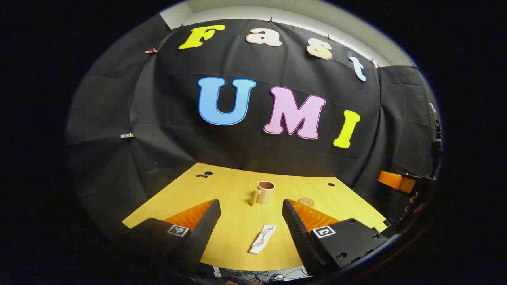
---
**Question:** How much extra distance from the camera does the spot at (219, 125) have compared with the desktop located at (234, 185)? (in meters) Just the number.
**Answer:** 0.097

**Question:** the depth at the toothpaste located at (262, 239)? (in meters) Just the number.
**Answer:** 0.294

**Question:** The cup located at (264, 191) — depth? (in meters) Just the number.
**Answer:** 0.495

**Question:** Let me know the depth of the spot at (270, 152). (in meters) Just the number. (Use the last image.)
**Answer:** 0.770

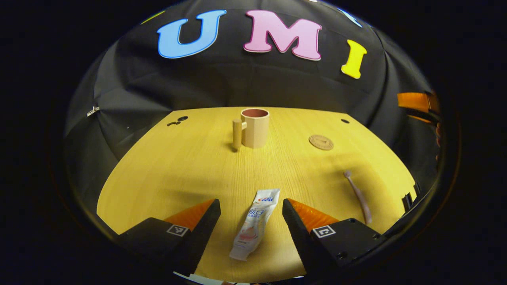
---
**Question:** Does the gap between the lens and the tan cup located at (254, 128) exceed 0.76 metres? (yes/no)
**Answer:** No.

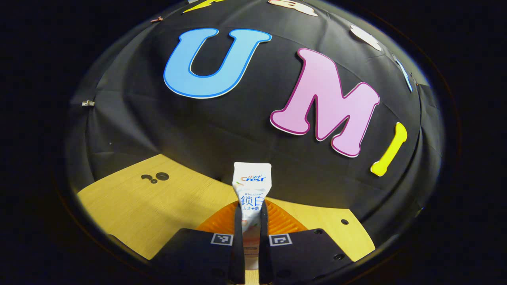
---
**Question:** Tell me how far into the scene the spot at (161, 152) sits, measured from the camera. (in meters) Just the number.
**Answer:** 0.451

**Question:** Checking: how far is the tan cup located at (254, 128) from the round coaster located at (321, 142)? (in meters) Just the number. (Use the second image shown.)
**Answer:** 0.229

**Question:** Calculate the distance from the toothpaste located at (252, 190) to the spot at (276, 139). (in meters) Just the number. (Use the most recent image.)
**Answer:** 0.241

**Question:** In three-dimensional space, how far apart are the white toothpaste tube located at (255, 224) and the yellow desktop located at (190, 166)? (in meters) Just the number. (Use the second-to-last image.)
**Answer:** 0.206

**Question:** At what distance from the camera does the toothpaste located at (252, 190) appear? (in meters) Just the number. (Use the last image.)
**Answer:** 0.134

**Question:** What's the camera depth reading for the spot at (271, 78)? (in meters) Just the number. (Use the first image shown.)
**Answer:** 0.618

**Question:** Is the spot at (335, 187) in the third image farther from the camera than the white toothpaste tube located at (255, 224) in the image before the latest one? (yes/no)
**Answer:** Yes.

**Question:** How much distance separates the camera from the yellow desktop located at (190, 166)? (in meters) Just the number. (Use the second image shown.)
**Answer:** 0.272

